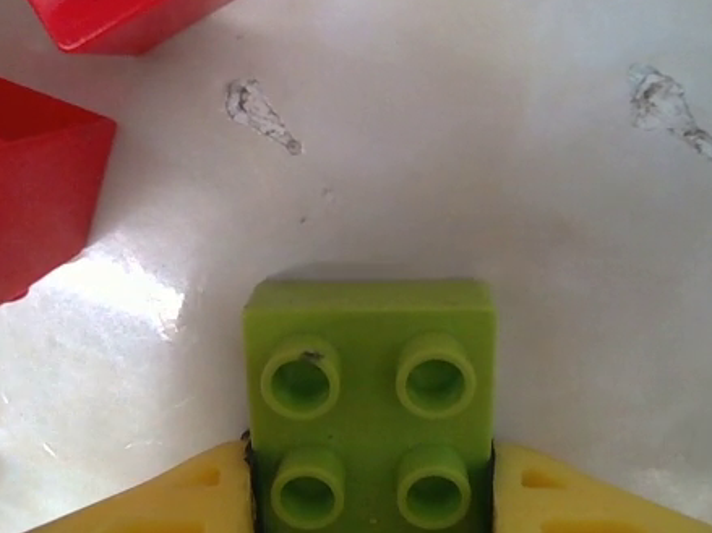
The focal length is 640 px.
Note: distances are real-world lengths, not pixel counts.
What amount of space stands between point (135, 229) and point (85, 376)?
24 millimetres

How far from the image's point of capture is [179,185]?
85 mm

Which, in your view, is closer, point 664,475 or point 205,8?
point 205,8

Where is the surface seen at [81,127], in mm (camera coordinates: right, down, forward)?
(-32, -16, 74)

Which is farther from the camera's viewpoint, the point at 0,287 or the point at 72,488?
the point at 72,488

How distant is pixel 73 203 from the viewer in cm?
7.9

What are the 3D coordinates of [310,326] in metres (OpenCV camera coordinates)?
(-0.006, 0.007, 0.079)

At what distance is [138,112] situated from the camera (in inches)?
3.22

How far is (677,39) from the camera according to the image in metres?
0.08

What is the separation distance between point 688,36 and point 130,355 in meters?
0.09

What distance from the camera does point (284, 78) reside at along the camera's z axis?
0.262ft

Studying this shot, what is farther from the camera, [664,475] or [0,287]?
[664,475]

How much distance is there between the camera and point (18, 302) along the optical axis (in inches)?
3.57

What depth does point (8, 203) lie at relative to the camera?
2.50 inches

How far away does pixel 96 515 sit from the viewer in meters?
0.07

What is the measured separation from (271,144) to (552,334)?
0.05 meters

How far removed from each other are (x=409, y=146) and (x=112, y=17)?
0.125 ft

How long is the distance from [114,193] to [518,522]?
64 millimetres

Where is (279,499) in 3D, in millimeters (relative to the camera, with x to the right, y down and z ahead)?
(-10, 29, 82)

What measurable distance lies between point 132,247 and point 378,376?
0.04 metres

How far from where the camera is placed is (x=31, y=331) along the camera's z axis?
0.09 m
